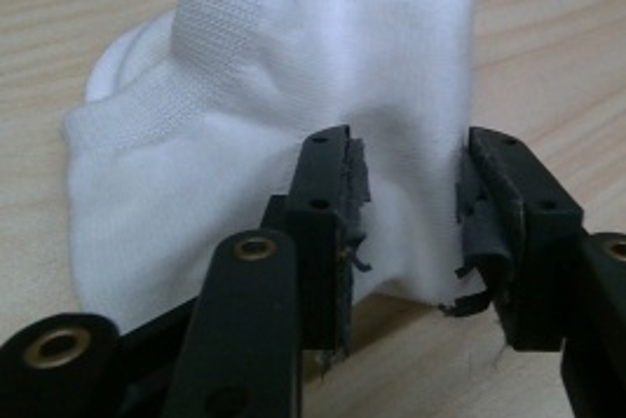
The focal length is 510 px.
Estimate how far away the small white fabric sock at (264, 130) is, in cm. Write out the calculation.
Real size ≈ 8.0 cm
Opposite edges: (66, 123), (462, 138)
Size in the image = sqrt((462 - 66)^2 + (138 - 123)^2) = 396 px
Distance = focal length * real size / size in the image = 510 * 8.0 / 396 = 10.3 cm
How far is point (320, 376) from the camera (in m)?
0.099
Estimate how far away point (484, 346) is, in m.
0.107
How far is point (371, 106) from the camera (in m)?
0.095
